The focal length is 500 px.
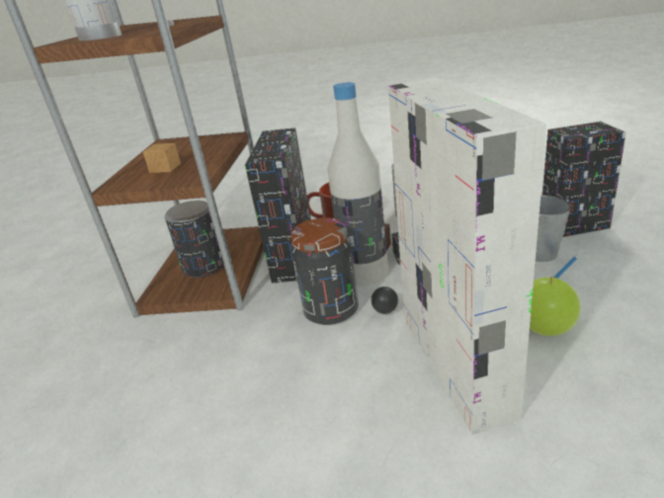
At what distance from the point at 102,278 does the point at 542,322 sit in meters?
0.739

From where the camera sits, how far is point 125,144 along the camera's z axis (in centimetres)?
167.8

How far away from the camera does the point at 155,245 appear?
1.008m

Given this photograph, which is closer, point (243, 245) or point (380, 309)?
point (380, 309)

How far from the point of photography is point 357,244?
75.4 centimetres

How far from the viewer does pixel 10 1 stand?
22.96 inches

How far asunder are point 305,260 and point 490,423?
29.9cm

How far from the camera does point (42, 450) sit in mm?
590

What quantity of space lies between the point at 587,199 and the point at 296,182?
481 mm

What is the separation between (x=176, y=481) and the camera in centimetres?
52.6

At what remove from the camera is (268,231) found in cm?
78.3

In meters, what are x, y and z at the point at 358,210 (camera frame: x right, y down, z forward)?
(0.038, -0.055, 0.726)

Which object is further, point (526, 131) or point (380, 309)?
point (380, 309)

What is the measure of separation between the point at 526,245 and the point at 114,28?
1.824 ft

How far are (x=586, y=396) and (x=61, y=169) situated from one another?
1.503 meters

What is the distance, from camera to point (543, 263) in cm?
77.7

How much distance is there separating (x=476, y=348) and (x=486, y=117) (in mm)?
210

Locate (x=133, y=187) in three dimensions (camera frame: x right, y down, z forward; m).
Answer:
(-0.270, -0.085, 0.709)

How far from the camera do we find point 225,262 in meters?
0.733

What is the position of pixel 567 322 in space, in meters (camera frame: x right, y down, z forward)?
(0.289, 0.090, 0.596)

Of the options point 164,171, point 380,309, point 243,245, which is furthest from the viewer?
point 243,245

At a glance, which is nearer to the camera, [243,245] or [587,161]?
[587,161]

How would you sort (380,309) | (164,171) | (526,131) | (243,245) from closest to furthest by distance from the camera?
(526,131)
(380,309)
(164,171)
(243,245)
